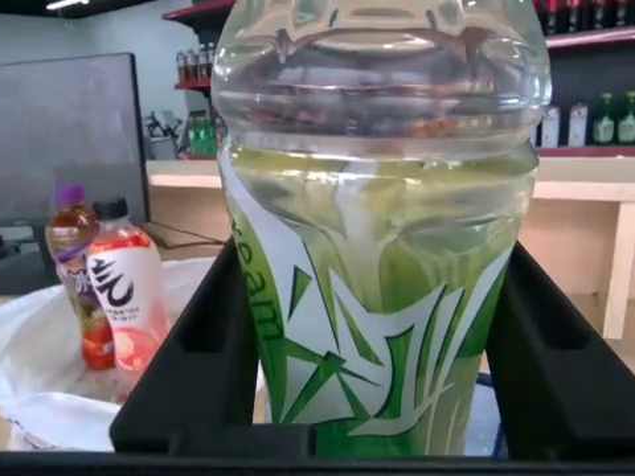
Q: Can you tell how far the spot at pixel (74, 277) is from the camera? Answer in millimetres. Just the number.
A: 479
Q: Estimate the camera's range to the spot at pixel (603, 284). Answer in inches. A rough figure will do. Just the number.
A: 19
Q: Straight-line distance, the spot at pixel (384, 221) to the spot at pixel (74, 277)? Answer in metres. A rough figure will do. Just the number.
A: 0.49
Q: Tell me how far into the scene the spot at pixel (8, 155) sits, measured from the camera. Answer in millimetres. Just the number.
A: 797
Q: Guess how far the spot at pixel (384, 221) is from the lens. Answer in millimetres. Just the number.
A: 71
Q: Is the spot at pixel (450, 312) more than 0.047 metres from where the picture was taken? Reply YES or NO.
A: YES
